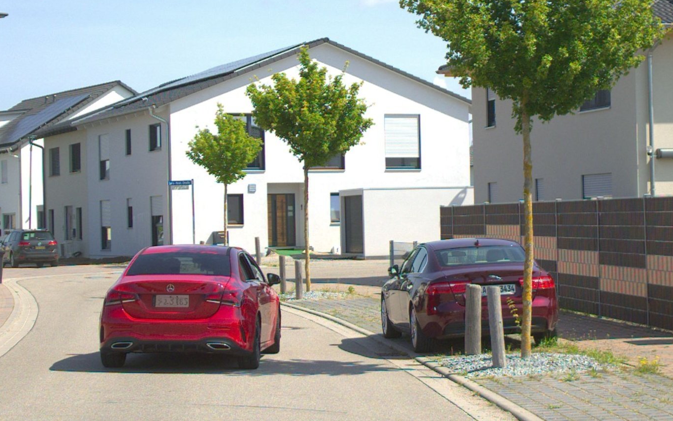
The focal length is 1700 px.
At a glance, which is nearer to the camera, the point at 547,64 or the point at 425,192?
the point at 547,64

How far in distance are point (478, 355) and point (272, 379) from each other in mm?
4064

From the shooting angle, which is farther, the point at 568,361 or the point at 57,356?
the point at 57,356

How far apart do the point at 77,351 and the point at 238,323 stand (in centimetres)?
445

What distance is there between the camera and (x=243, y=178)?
188 feet

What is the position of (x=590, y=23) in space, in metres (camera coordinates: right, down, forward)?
(2.74, -2.01, 18.42)

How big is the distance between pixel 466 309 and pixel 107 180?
54.6 meters

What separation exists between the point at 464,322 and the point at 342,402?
5353 mm

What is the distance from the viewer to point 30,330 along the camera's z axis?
26251 mm

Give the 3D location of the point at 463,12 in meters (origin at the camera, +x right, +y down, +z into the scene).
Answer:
(1.36, -2.11, 18.29)

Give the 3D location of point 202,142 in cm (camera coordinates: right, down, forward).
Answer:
(-511, -255, 6453)

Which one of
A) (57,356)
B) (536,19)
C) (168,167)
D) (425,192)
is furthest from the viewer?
(168,167)

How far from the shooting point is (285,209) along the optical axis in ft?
219

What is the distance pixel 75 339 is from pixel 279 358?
13.2ft

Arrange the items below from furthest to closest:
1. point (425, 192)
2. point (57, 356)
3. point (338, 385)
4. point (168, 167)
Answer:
point (168, 167), point (425, 192), point (57, 356), point (338, 385)

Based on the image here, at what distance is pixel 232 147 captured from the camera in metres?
56.5

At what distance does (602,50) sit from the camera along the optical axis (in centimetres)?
1847

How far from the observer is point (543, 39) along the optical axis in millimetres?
18111

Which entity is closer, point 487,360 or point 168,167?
point 487,360

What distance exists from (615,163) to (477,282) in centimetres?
2049

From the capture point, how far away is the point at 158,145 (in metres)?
67.7

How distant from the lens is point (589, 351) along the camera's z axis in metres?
20.5

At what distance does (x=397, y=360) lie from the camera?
21.2 metres
